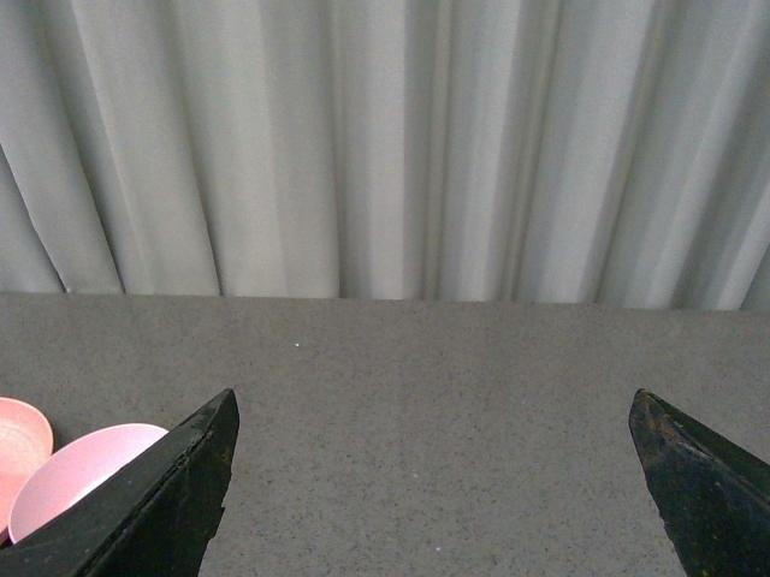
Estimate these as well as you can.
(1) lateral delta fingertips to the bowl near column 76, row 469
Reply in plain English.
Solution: It comes to 0.269m left.
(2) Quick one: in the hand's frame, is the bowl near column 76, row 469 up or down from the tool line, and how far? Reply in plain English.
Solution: Target offset 0.258m down.
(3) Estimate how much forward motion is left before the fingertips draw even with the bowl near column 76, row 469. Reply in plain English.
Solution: It's 0.195m.
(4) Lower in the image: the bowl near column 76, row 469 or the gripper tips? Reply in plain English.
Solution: In the image, the bowl near column 76, row 469 appears lower than the gripper tips.
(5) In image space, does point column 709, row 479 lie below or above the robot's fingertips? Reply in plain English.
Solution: In the picture, point column 709, row 479 is below the robot's fingertips.
